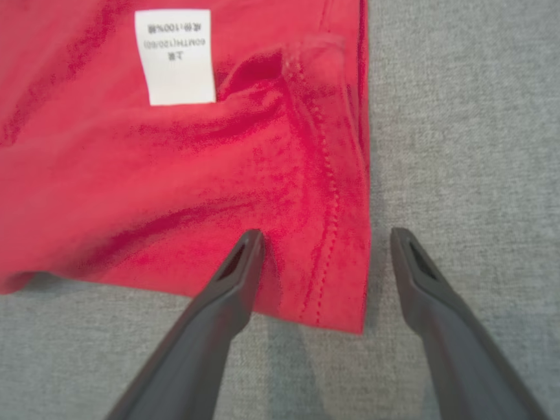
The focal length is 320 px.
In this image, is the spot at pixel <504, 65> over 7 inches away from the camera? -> no
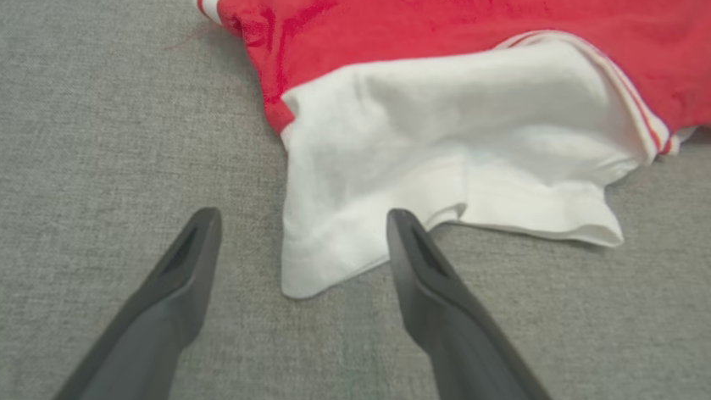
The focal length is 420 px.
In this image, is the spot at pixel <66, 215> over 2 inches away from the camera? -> yes
